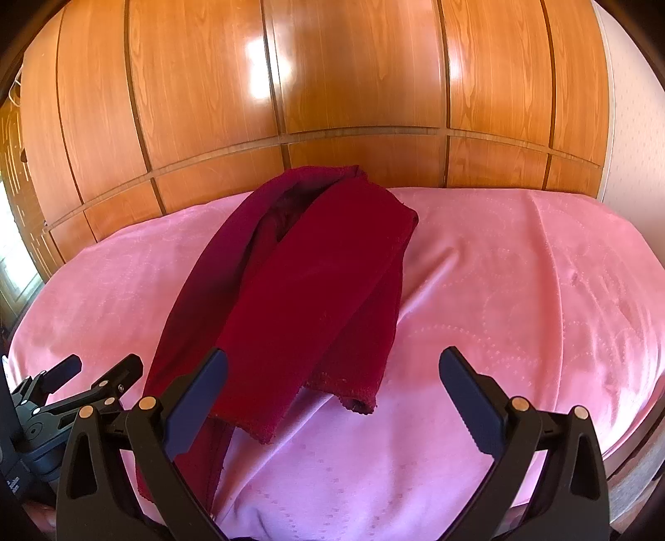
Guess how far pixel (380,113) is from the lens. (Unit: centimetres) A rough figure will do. 49 centimetres.
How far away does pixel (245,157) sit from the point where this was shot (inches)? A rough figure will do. 22 inches.
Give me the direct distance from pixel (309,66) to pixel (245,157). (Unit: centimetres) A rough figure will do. 27 centimetres.
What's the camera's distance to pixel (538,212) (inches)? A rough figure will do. 16 inches.
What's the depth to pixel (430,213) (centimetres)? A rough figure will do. 42 centimetres.
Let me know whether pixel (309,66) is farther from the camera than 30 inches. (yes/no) No.
